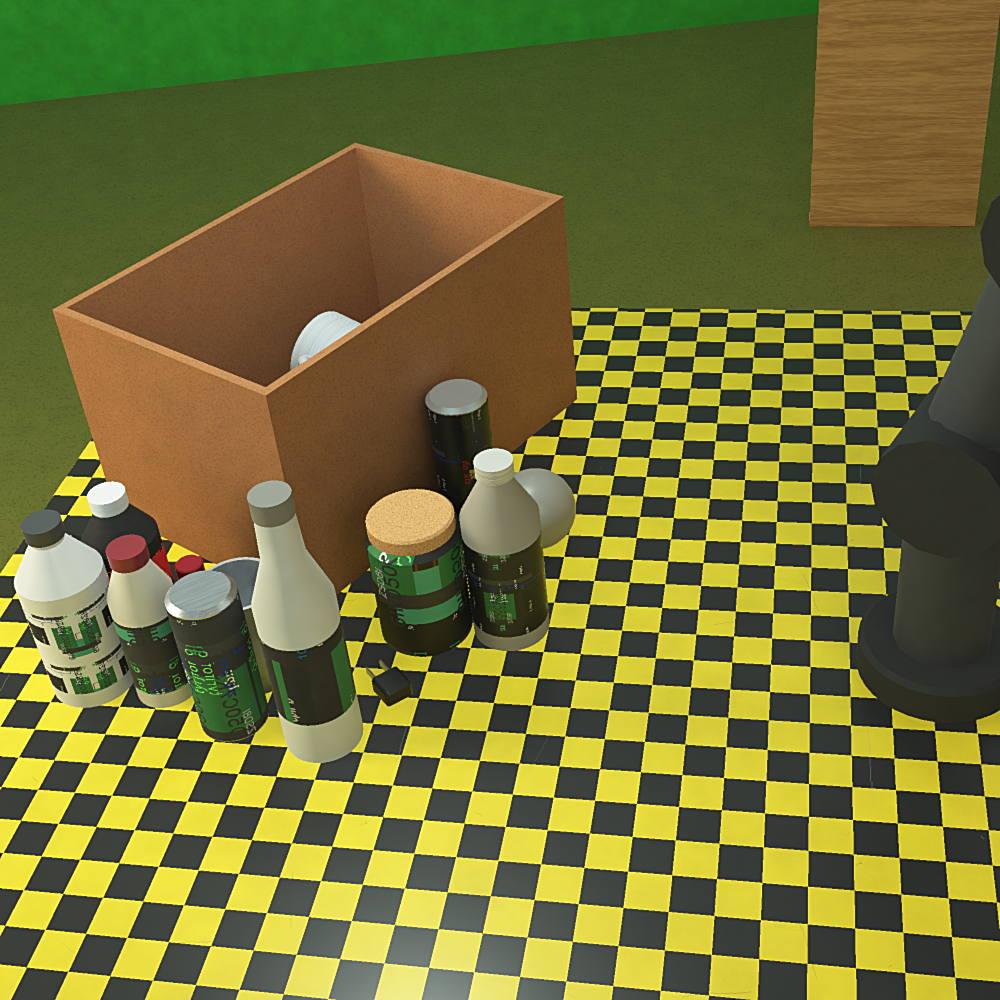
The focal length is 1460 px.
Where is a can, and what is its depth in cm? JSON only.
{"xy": [458, 435], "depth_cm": 122.9}
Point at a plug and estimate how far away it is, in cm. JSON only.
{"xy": [390, 684], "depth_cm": 112.9}
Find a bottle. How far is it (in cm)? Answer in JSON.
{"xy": [145, 623], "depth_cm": 110.1}
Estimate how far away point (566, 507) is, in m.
1.236
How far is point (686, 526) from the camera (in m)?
1.278
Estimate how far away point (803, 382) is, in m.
1.442
